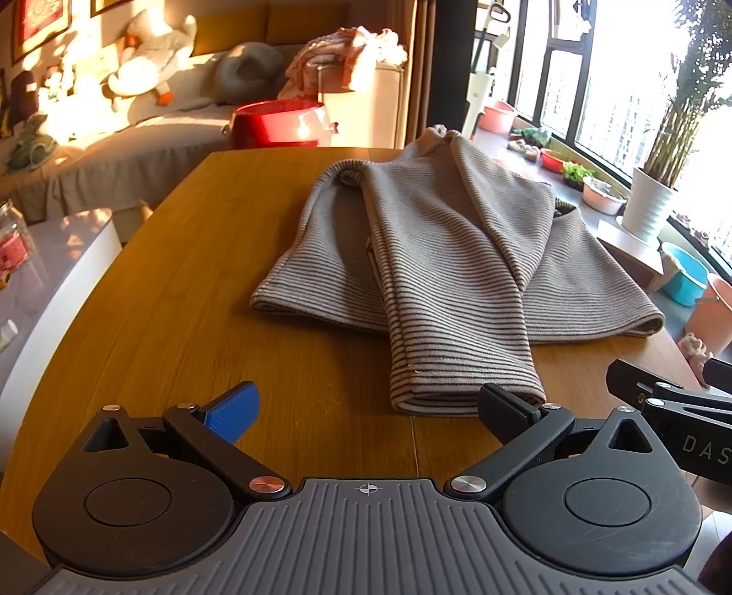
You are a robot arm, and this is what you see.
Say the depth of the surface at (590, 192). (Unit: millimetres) I'd estimate 1777 mm.
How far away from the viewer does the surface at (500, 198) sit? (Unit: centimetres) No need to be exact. 32 cm or so.
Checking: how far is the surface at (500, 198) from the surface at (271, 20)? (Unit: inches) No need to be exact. Roughly 63 in in a straight line.
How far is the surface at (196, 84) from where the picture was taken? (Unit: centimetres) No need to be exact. Maybe 118 cm.
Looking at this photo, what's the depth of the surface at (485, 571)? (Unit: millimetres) About 37 mm from the camera.
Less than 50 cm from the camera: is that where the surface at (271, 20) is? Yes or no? No.
